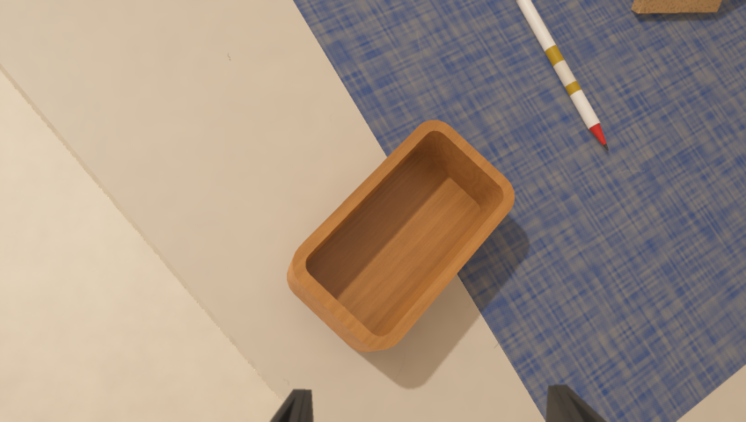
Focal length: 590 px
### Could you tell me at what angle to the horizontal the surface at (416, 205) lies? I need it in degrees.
0

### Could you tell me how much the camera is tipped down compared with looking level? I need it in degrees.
71

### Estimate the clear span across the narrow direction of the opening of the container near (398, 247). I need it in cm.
5

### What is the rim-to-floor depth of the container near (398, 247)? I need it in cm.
3

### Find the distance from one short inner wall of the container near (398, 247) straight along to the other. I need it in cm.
10

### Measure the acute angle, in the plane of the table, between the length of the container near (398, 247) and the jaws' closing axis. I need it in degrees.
47

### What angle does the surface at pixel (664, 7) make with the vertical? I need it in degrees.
38

